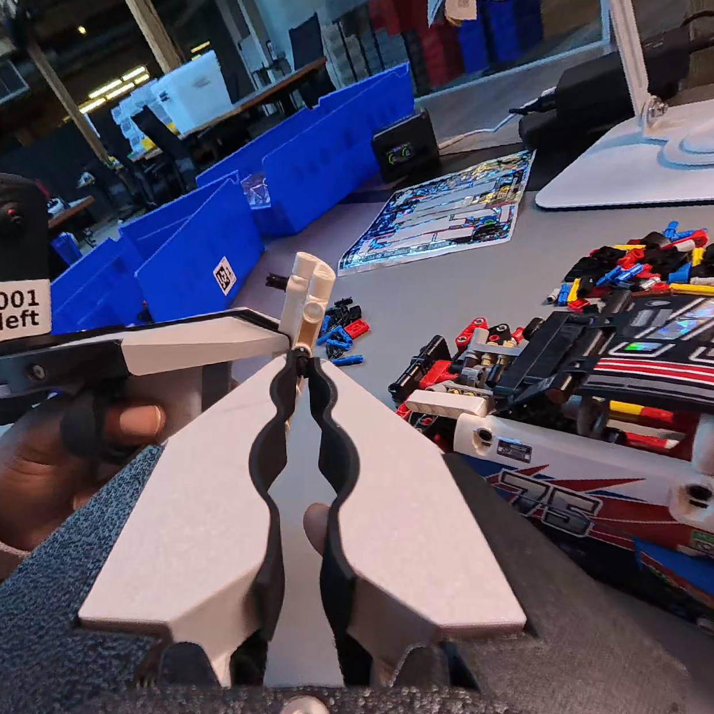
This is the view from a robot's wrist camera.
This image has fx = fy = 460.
Prompt: Does pixel column 117, row 380 lie beyond 8.4 centimeters of the camera? Return JSON.
Response: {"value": true}

Prompt: Give me the depth of pixel column 423, row 57. Report lengths in cm. Return JSON.
Response: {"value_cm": 493.4}

Prompt: Could you check which is nearer to the camera, pixel column 357, row 679 or pixel column 58, row 296? Return JSON.
Response: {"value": "pixel column 357, row 679"}

Prompt: farther from camera: pixel column 52, row 440 or pixel column 484, row 642? Return JSON.
Response: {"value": "pixel column 52, row 440"}

Prompt: Quick one: depth of pixel column 391, row 10 (cm)? Return JSON.
Response: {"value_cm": 481.5}

Prompt: Quick check: how far is pixel column 484, row 642 from pixel column 58, row 296 (cm)? Return JSON.
Response: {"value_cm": 60.7}

